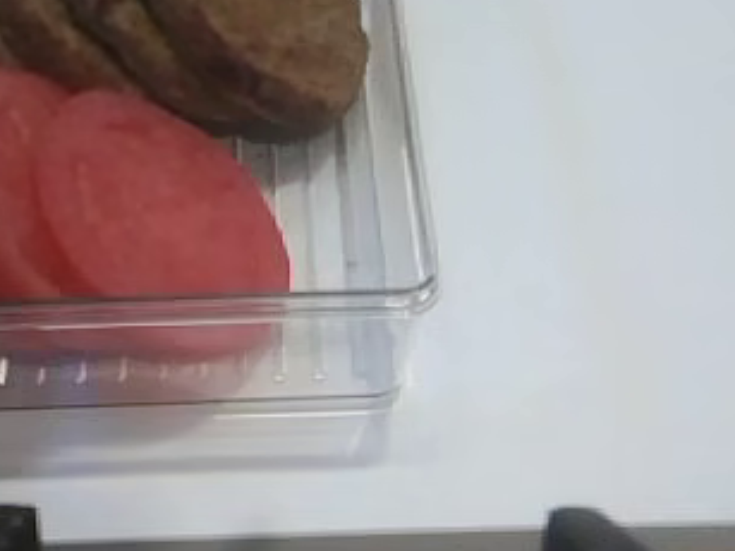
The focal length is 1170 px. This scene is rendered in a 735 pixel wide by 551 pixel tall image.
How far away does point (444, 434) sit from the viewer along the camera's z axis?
12.34 inches

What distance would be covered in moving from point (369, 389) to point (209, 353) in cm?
5.0

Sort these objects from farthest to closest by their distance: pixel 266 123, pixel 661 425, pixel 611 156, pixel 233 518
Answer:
pixel 611 156, pixel 266 123, pixel 661 425, pixel 233 518

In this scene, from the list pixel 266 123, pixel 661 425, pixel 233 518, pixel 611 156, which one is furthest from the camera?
pixel 611 156

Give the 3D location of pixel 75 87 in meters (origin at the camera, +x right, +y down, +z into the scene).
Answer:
(-0.083, -0.053, 0.332)

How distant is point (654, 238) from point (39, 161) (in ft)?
0.605

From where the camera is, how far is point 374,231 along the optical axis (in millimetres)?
356

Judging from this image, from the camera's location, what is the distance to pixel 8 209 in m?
0.279

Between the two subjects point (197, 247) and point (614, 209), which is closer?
point (197, 247)

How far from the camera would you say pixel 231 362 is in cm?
30.2

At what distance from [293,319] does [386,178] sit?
0.324ft

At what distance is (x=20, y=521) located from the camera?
11.0 cm

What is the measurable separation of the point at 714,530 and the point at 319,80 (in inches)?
6.73

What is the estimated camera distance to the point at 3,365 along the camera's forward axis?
0.946ft

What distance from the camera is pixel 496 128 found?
1.281 feet

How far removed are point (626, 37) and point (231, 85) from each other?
0.155 meters

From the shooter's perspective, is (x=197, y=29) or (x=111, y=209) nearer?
(x=111, y=209)

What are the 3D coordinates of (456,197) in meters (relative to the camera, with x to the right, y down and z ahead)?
(0.028, -0.024, 0.370)

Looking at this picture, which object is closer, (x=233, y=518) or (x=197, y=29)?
(x=233, y=518)

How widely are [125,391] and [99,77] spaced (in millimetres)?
93

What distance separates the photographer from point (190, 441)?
1.008ft

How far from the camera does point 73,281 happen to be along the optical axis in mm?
281

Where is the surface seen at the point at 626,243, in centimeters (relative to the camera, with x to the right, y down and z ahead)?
(7.8, -0.9, 36.1)
